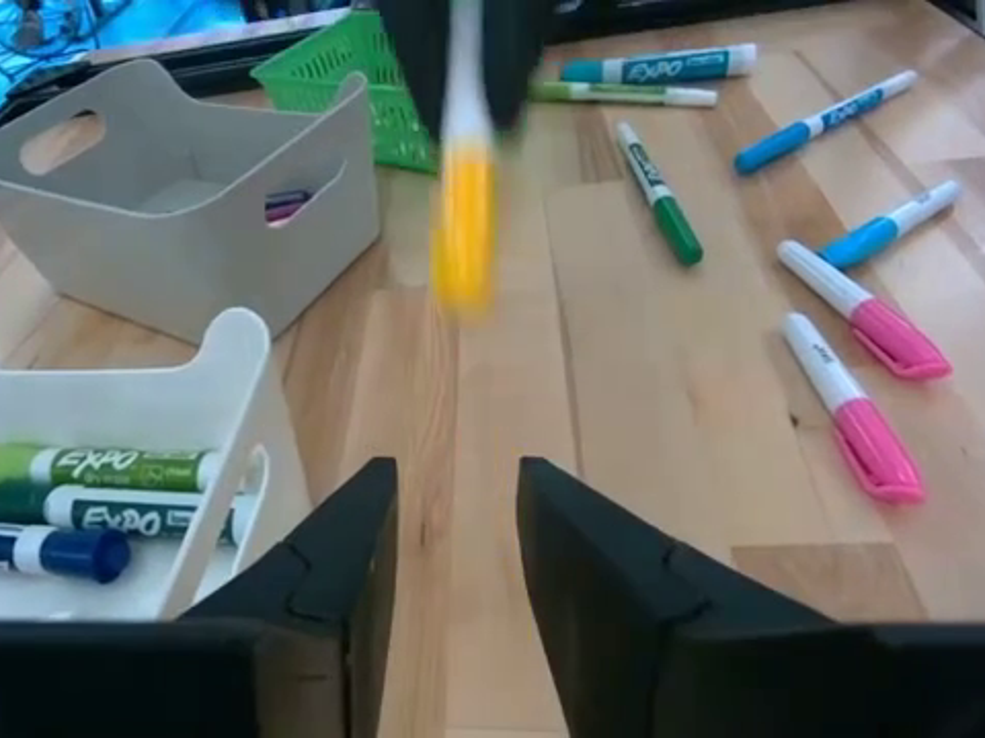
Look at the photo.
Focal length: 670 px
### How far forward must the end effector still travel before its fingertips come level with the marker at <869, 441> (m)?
It's 0.095 metres.

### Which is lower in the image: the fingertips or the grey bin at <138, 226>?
The fingertips are lower in the image.

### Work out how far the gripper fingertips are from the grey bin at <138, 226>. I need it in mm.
It measures 206 millimetres.

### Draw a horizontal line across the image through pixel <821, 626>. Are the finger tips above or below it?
In the image, the finger tips are above pixel <821, 626>.

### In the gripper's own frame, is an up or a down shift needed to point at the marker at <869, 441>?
You'd move down.

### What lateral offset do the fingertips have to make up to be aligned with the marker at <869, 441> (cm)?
About 13.9 centimetres right, I think.

